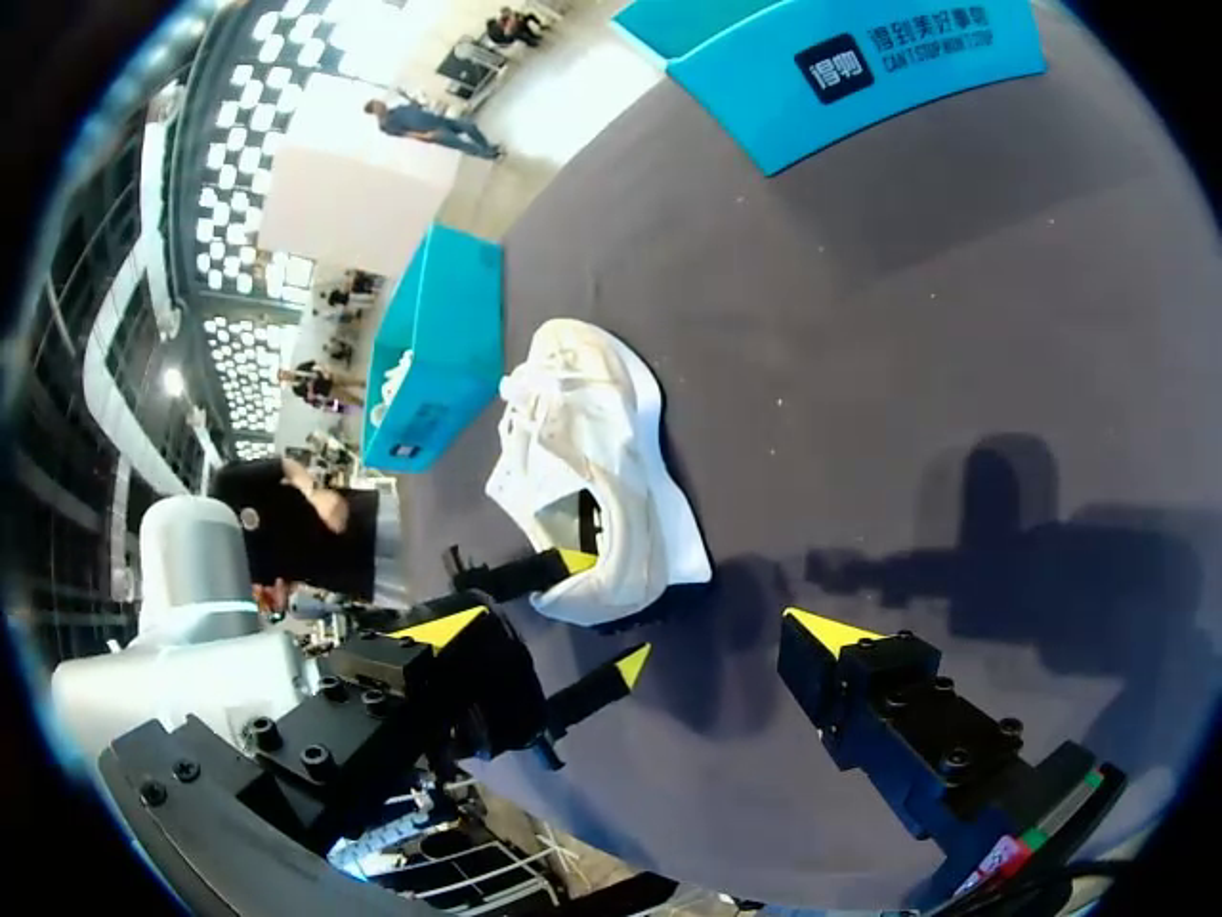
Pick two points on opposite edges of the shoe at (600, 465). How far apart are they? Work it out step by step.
Real size ≈ 13.5 cm
Opposite edges: (491, 497), (660, 448)
Apparent size = sqrt((660 - 491)^2 + (497 - 448)^2) = 176 px
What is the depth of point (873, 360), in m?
0.217
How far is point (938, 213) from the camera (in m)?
0.175
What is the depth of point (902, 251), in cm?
19.8
